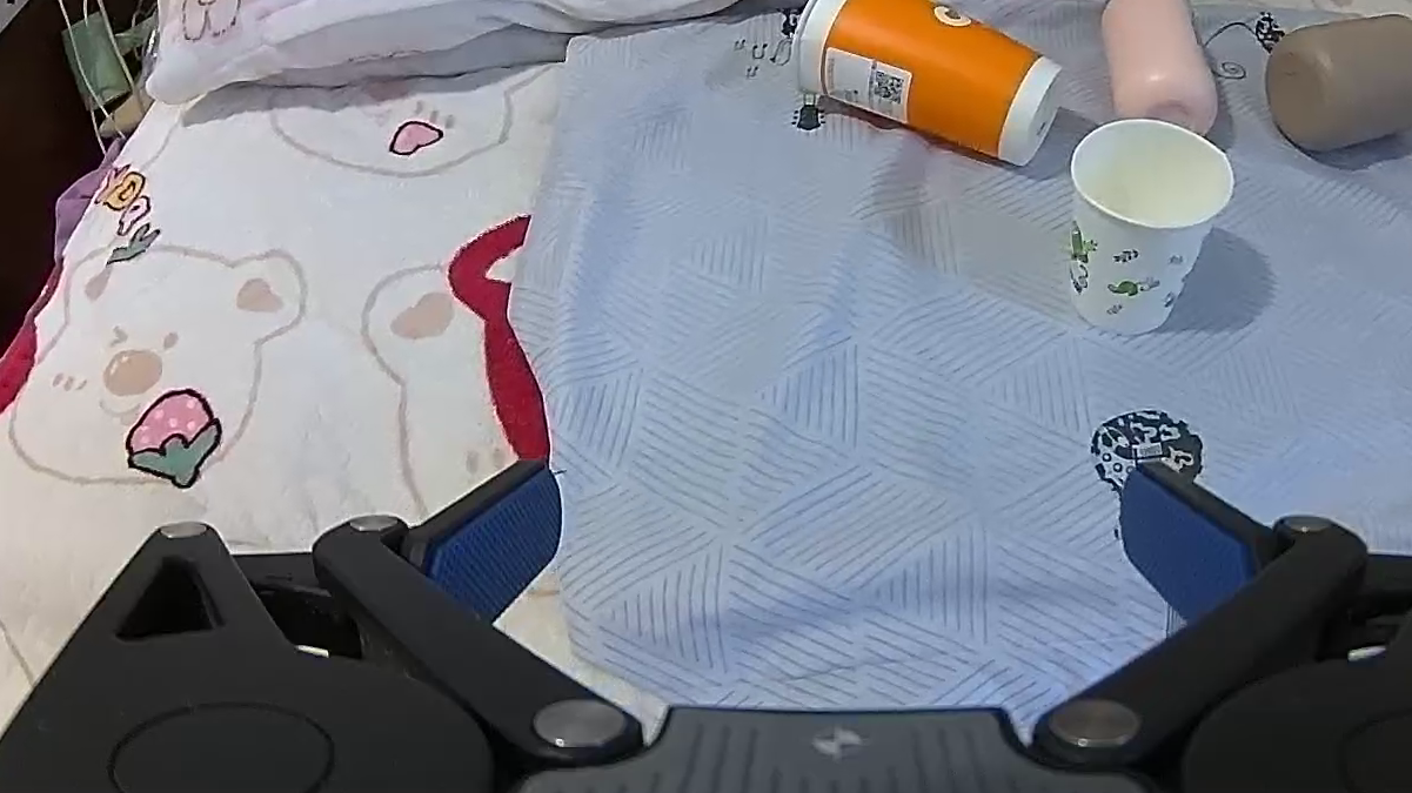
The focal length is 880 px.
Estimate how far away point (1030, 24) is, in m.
0.548
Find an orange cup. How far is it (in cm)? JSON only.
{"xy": [876, 46], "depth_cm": 44.8}
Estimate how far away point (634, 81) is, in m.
0.533
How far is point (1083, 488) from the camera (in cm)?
33.6
